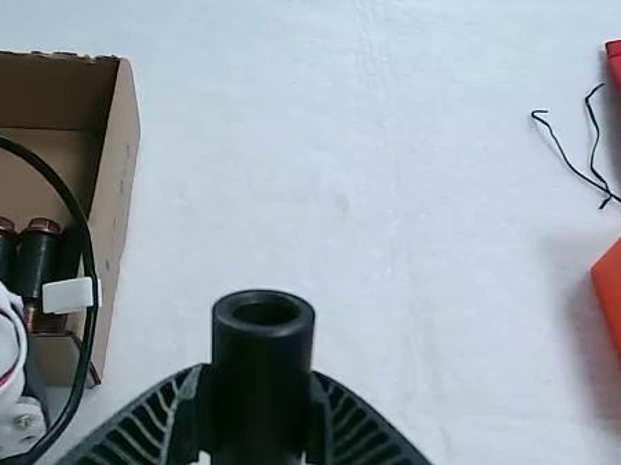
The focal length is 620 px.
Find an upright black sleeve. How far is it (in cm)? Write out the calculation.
Position in the image: (262, 352)
Opposite edges: (210, 390), (311, 395)
Span in pixels = sqrt((311 - 210)^2 + (395 - 390)^2) = 101 px
Physical span ≈ 2.2 cm
Depth = focal length * physical span / span in pixels = 620 * 2.2 / 101 = 13.5 cm
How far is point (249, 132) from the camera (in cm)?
36.4
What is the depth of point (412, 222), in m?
0.339
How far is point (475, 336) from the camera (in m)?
0.302
